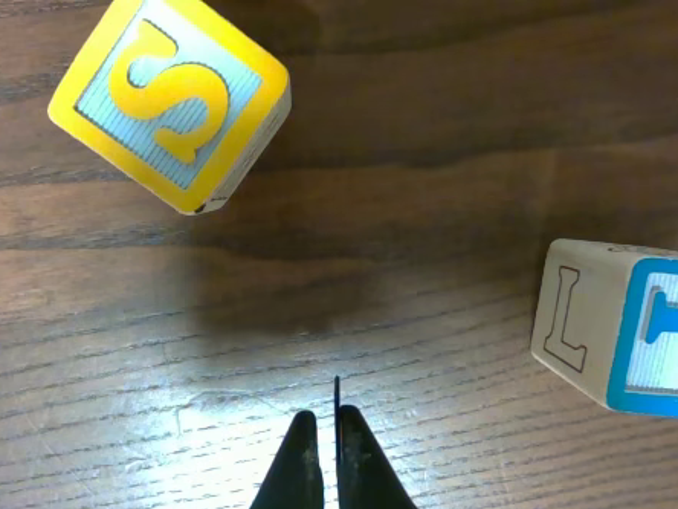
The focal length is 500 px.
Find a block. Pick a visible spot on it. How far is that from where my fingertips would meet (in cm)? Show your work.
Where the fingertips would meet: at (313, 455), depth ~ 9.5 cm
Block: at (657, 323), depth ~ 8.9 cm
Ahead = object depth - fingertip depth = 8.9 - 9.5 = -0.6 cm
Right of the fingertips ~ 6.2 cm
Down from the fingertips ~ -2.6 cm
Total distance = sqrt(ahead**2 + right**2 + down**2) = sqrt((-0.6)**2 + 6.2**2 + (-2.6)**2) = 6.7 cm
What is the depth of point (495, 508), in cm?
12.9
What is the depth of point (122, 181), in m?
0.114
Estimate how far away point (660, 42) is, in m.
0.113
